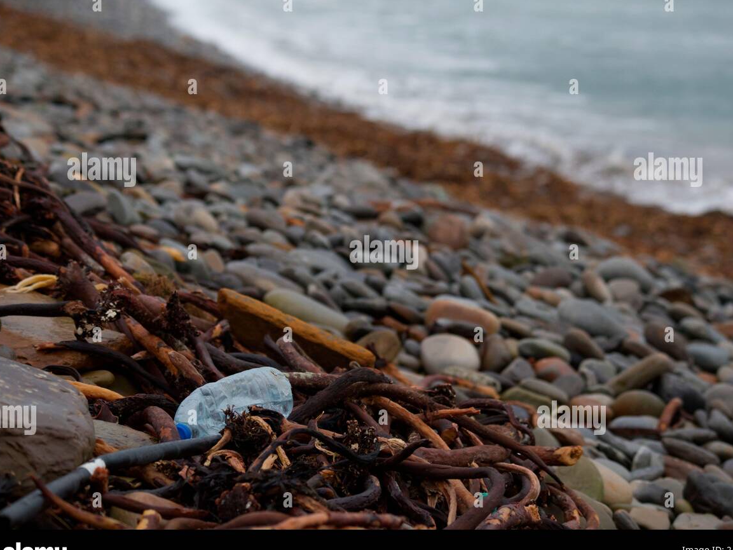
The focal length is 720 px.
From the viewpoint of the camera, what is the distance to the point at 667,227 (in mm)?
10171

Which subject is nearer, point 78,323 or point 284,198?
point 78,323

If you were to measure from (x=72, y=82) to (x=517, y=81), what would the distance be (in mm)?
11735

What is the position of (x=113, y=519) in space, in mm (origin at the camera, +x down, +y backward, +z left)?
(548, -1621, 567)

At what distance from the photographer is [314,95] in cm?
1534

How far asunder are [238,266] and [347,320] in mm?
671

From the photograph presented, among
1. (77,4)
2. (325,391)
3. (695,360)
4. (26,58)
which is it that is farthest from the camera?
(77,4)

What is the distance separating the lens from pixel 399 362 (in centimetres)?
363

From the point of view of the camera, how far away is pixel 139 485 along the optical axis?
5.83ft

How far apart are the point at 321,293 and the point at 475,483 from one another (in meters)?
1.87

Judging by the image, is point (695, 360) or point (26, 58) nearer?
point (695, 360)

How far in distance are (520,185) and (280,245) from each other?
7.36m

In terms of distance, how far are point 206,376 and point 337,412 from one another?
16.8 inches

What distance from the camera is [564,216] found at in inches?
382

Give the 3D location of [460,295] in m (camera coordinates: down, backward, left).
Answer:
(0.13, -4.54, -0.60)

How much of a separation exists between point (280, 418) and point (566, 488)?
0.99m

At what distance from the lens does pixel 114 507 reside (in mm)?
1656

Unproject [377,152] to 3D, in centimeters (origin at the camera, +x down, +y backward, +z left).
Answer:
(-178, -1048, -16)

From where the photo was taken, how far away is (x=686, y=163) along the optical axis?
513 inches

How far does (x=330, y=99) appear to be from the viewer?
50.5ft

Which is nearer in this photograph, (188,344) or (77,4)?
(188,344)

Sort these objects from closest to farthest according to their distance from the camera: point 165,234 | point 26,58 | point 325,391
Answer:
point 325,391
point 165,234
point 26,58

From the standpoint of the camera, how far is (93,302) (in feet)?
7.95
